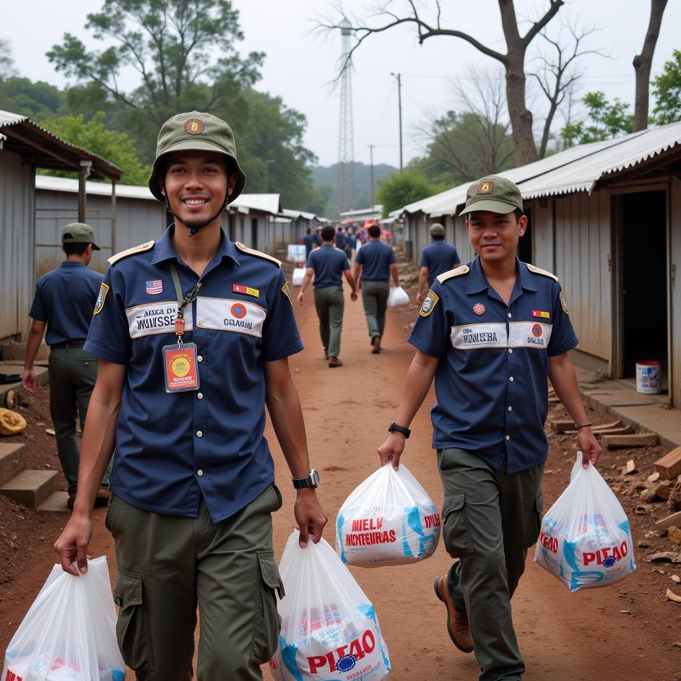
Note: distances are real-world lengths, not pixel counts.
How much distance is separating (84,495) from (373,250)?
473 inches

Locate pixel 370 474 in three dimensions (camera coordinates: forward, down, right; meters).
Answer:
(8.09, 1.13, 0.25)

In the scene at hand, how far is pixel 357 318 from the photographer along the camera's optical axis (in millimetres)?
22074

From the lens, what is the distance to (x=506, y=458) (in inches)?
155

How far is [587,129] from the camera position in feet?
115

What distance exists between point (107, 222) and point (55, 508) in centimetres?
1567

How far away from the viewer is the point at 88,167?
13344 mm

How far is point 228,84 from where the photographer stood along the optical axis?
2121 inches

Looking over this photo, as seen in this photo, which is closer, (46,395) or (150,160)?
(46,395)

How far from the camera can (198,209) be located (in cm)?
298

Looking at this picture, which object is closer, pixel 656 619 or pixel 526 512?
pixel 526 512

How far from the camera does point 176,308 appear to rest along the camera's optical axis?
292 centimetres

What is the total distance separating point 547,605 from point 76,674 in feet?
10.2

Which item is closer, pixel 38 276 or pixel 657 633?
pixel 657 633

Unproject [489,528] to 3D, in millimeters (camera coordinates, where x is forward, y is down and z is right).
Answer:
(3884, 767, 608)

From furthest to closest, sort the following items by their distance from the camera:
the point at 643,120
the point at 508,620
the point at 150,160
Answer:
the point at 150,160 > the point at 643,120 > the point at 508,620

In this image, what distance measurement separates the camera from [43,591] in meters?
2.96

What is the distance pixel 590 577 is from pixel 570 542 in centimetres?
16

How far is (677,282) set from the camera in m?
9.08

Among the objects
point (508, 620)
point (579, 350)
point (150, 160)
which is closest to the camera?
point (508, 620)

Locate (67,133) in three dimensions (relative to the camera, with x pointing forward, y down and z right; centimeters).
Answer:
(3861, -834, -1102)

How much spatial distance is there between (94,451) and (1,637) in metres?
2.53

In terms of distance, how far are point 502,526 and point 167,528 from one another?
5.59 feet
